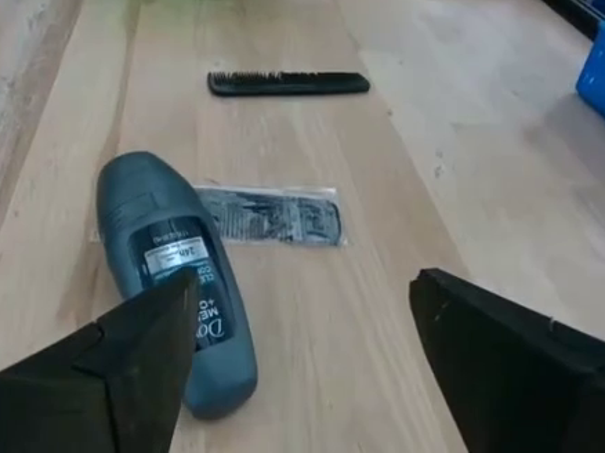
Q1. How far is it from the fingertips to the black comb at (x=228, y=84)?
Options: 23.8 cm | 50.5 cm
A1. 23.8 cm

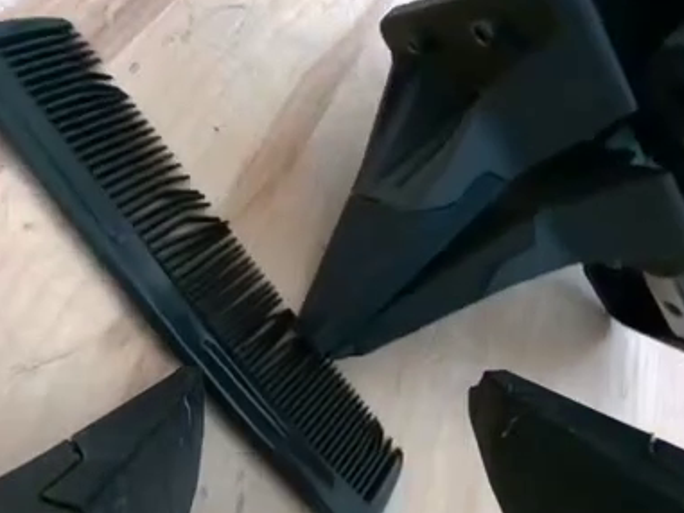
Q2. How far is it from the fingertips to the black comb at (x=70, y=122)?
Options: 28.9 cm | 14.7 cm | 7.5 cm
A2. 7.5 cm

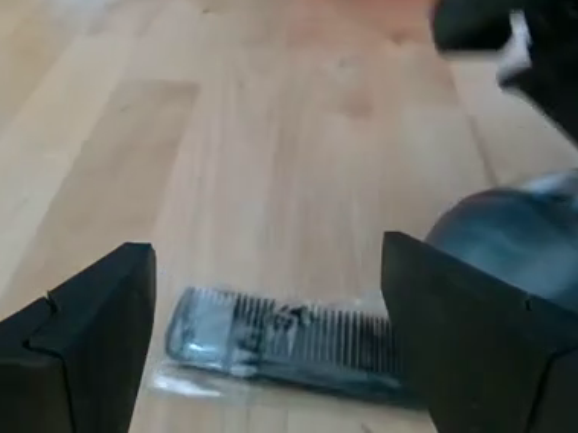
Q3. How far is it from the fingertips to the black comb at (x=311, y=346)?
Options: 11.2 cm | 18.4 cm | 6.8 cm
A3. 6.8 cm

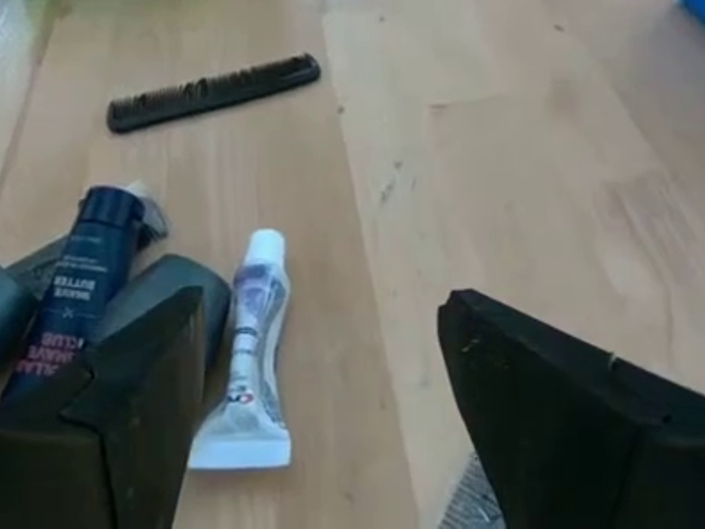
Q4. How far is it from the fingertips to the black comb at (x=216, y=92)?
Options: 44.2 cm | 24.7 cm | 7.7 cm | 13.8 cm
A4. 24.7 cm

